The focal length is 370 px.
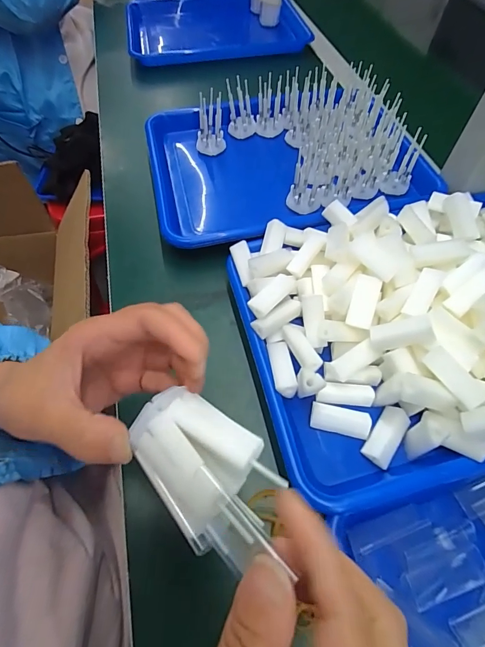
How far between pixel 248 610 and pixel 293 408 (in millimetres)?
186

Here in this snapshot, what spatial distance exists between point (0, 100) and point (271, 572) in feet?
3.678

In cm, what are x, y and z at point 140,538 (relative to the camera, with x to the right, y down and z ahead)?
(-7.3, 14.7, 29.1)

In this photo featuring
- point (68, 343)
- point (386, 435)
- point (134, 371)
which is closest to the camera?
point (68, 343)

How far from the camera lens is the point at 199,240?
1.244ft

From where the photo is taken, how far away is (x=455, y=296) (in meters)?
0.302

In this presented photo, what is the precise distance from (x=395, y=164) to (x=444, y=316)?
23.7cm

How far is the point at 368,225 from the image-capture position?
332mm

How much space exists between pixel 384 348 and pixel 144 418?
8.03 inches

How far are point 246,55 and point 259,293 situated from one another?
0.536m

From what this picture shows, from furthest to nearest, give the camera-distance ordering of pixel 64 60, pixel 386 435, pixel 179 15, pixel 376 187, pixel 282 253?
pixel 64 60 → pixel 179 15 → pixel 376 187 → pixel 282 253 → pixel 386 435

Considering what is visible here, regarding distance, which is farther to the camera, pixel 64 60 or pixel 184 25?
pixel 64 60

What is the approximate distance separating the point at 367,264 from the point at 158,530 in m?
0.261

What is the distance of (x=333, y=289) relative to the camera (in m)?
0.326

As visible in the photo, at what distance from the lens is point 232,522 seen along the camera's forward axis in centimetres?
16.7

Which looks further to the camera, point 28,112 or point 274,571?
point 28,112

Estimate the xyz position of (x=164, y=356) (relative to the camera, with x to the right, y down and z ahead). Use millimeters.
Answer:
(-49, 16, 241)

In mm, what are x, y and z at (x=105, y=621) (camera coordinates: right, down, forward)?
(-113, 236, 344)

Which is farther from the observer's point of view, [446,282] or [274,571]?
[446,282]

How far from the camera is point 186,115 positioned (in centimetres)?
48.7

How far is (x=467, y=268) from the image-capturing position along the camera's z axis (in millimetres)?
305

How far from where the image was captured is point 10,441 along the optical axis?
264mm

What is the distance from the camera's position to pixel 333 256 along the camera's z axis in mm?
334
